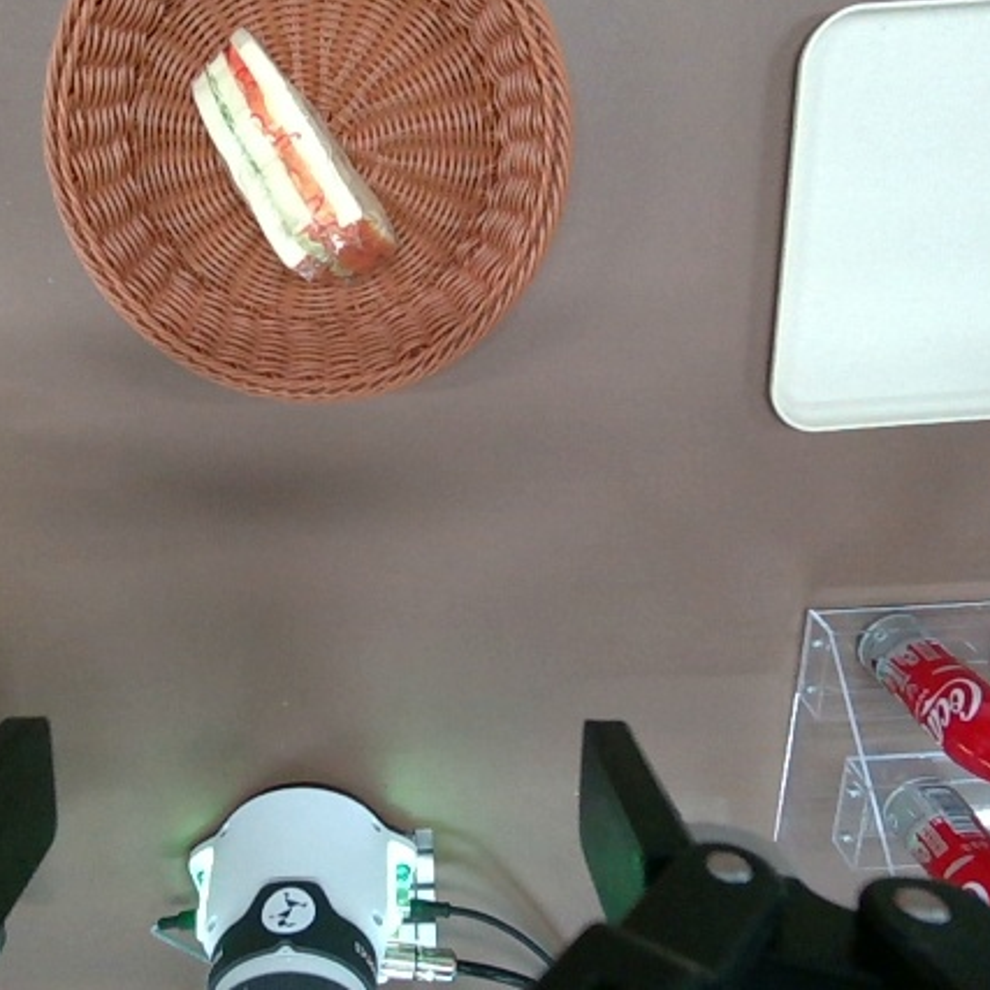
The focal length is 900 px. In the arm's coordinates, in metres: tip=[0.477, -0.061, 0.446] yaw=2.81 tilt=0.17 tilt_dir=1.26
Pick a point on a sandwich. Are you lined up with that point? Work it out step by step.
Sandwich: pixel (321, 214)
Going straight down, the gripper lands at: (363, 302)
Error right in the picture ≈ -0.017 m
Error up in the picture ≈ 0.065 m
Picture right, in the arm's axes = (cos(yaw), sin(yaw)) = (cos(2.81), sin(2.81)) = (-0.946, 0.326)
Picture up, in the arm's axes = (-sin(yaw), cos(yaw)) = (-0.326, -0.946)
Move = error right · picture right + error up · picture up = -0.017 · (-0.946, 0.326) + 0.065 · (-0.326, -0.946) = (-0.005, -0.067) m
New position = tip + move = (0.477, -0.061) + (-0.005, -0.067) = (0.472, -0.128) m
Length of the move = √((-0.005)² + (-0.067)²) = 0.067 m
Lined up (within 0.02 m)? 0.067 ≥ 0.02, so no
